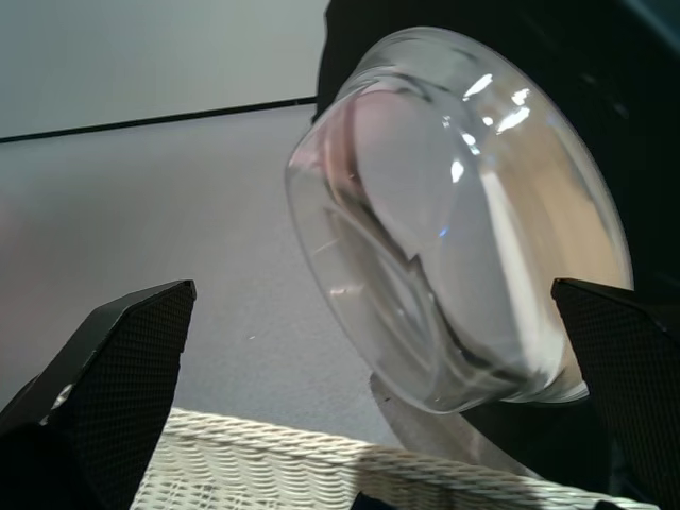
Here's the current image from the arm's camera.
* **depth at the surface at (512,265):** 21.3 cm
* **farther one between the surface at (458,64) and the surface at (97,318):** The surface at (458,64)
* **the surface at (137,315) distance to camera:** 7.9 cm
* **the surface at (458,64) to the surface at (133,415) dist:** 20.9 cm
* **distance camera to the surface at (133,415):** 7.6 cm
* **the surface at (130,318) depth (from camera):** 7.7 cm
* **the surface at (85,432) camera distance:** 6.3 cm
* **spatial distance the surface at (85,432) to the surface at (137,315):** 2.3 cm
